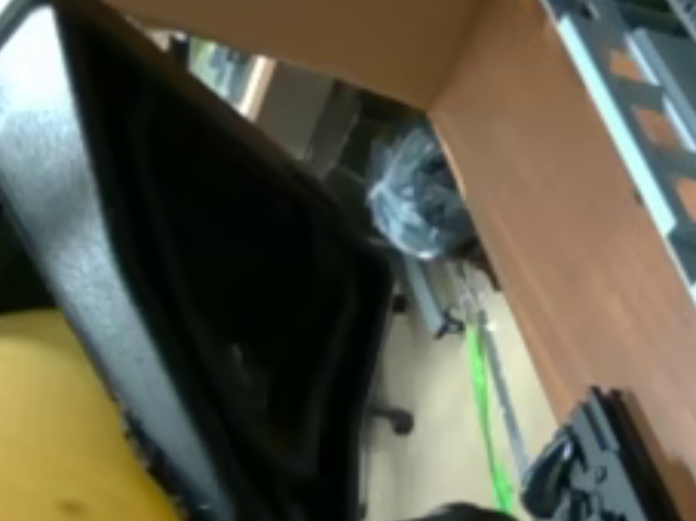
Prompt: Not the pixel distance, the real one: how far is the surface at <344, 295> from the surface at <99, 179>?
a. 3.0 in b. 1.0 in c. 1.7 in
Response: c. 1.7 in

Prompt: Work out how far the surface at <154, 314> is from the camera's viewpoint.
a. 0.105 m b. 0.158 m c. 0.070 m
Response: a. 0.105 m

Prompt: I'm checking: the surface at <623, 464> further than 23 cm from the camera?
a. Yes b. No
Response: a. Yes

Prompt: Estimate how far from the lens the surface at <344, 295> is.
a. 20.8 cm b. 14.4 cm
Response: b. 14.4 cm

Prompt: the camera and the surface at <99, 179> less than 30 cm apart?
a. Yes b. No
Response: a. Yes

